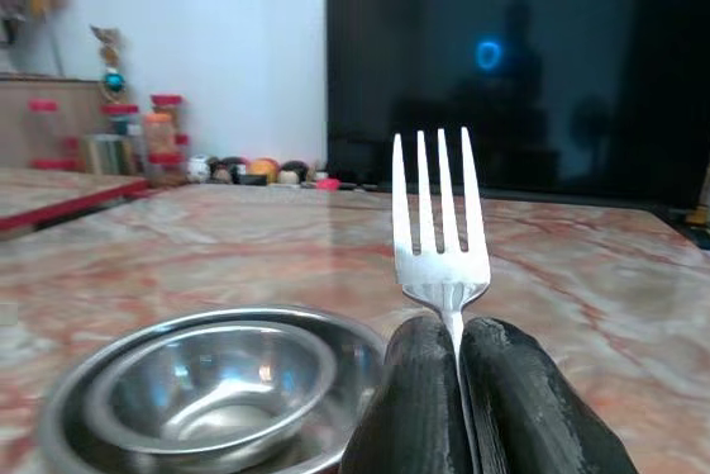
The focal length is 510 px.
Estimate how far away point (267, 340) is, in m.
0.31
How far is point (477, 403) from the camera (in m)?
0.08
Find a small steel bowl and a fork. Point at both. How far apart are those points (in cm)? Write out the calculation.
Small steel bowl: pixel (209, 398), depth ≈ 28.7 cm
Fork: pixel (448, 279), depth ≈ 12.1 cm
Difference in the image plane ≈ 13.4 cm
Depth difference = 28.7 − 12.1 = 16.6 cm
Distance = √(difference in the image plane² + depth difference²) = √(13.4² + 16.6²) = 21.3 cm
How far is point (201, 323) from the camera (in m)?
0.32
